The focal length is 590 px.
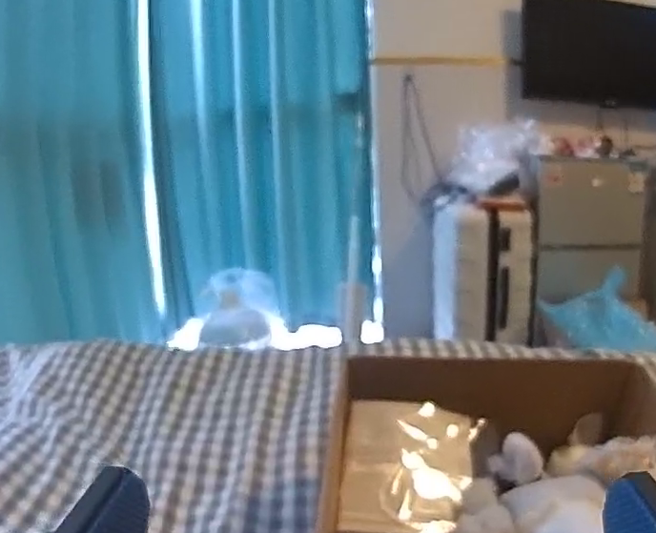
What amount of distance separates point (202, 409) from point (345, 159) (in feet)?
6.072

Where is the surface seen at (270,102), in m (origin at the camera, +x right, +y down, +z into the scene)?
(-0.230, -0.642, 2.241)

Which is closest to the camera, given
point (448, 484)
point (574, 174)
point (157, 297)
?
point (448, 484)

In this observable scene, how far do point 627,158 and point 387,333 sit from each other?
3.793 feet

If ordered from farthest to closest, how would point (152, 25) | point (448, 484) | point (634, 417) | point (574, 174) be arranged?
point (152, 25) → point (574, 174) → point (634, 417) → point (448, 484)

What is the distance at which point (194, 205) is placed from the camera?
2.339m

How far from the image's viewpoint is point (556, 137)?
2.006 metres

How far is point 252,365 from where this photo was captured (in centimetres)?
60.8

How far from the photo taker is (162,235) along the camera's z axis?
2.339 meters

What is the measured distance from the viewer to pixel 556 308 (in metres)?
1.686

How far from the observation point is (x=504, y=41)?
6.700 feet

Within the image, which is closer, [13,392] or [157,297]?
[13,392]

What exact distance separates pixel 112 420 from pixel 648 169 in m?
1.918

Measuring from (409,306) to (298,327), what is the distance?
0.466m

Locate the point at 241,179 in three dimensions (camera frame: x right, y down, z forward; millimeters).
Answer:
(-344, -346, 2313)

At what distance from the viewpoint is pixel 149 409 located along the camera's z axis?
21.57 inches

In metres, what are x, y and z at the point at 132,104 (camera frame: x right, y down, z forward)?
(-0.758, -0.631, 2.130)

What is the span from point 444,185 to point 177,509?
1846 millimetres

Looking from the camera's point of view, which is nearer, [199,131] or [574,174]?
[574,174]

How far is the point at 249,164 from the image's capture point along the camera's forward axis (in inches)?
90.46

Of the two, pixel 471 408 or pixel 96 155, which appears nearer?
pixel 471 408

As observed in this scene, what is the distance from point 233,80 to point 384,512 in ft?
7.027

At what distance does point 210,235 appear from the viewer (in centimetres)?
237.2
